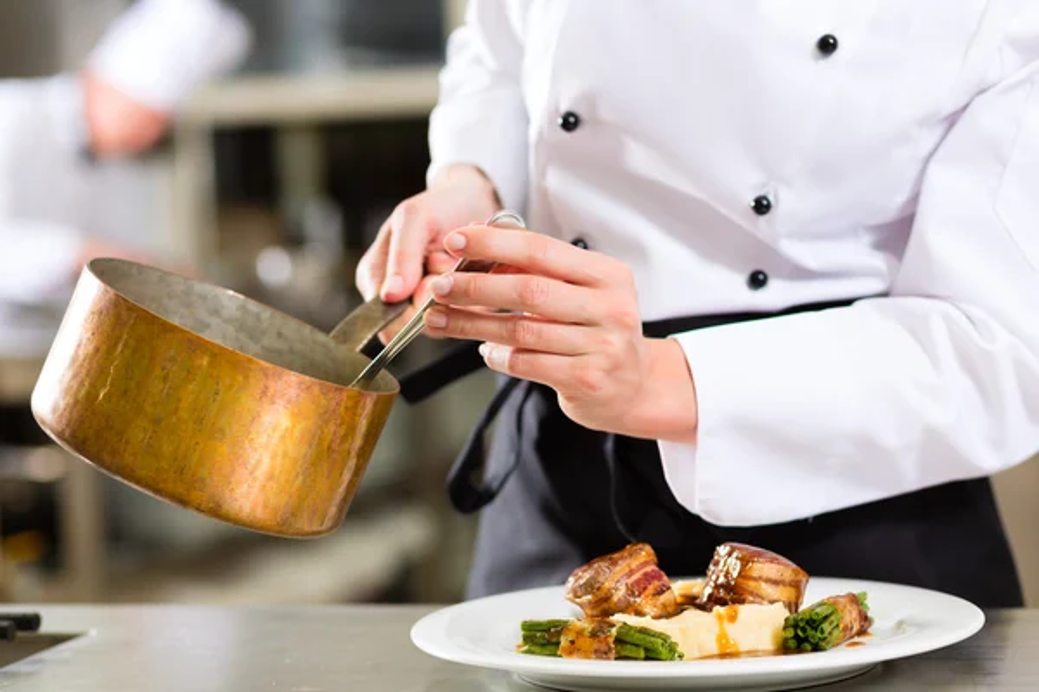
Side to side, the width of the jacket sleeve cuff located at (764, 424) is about 123 mm.
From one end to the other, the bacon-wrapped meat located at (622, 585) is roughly 56 mm.
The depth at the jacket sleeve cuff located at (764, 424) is 1280 mm.
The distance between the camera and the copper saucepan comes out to 1094 mm.
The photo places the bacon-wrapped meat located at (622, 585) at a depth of 1177 mm.
